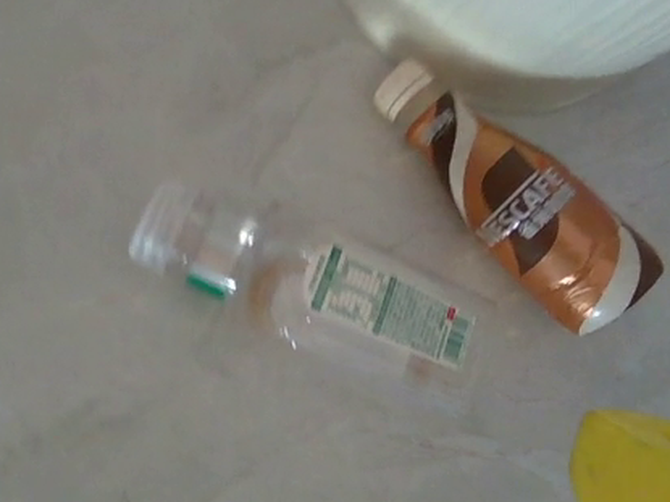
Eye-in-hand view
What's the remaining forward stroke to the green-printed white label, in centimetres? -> 15.4
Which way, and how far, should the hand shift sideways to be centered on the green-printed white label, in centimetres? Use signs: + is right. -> +4.3
